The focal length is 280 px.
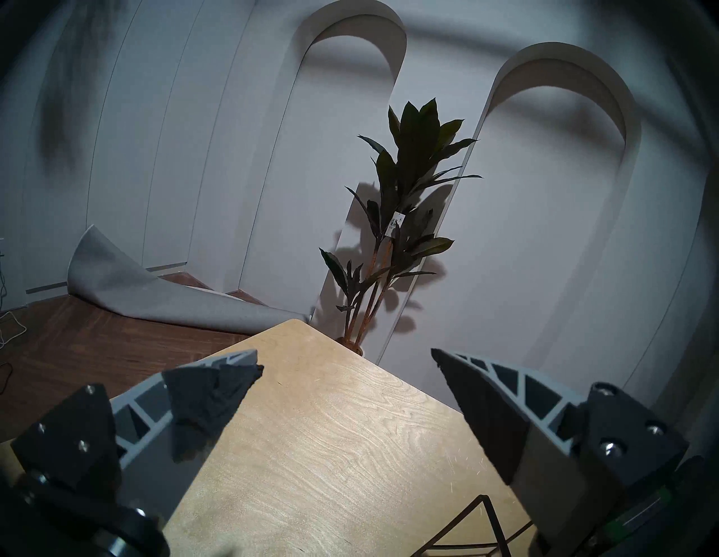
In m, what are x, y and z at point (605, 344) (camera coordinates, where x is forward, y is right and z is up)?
(1.180, 1.274, -0.343)

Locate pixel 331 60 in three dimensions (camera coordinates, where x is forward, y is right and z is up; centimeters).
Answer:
(163.4, -15.0, 142.7)

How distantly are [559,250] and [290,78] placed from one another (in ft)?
6.51

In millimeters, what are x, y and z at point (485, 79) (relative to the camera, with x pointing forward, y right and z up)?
(1198, 648, 979)

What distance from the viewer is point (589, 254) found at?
125.5 cm

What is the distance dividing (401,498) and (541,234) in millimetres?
1524

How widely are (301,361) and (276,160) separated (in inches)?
69.79

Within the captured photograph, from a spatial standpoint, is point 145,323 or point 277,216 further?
point 277,216

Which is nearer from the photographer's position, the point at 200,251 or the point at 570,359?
the point at 570,359

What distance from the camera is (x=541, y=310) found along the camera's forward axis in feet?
4.71

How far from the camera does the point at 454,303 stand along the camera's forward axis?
1619mm

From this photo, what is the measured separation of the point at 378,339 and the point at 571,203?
131.7cm

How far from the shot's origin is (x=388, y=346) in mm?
1824

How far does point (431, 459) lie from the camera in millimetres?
384

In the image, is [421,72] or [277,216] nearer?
[421,72]

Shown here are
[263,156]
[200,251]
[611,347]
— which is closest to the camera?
[611,347]

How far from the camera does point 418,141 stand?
43.11 inches

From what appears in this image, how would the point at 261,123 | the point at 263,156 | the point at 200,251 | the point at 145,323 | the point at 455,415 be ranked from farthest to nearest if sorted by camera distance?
the point at 200,251 > the point at 263,156 > the point at 261,123 > the point at 145,323 > the point at 455,415

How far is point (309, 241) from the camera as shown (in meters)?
1.90

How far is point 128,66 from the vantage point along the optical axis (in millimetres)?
1081

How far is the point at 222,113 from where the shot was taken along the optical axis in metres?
1.75

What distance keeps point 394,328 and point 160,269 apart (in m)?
1.76

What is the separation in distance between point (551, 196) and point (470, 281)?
0.64 m
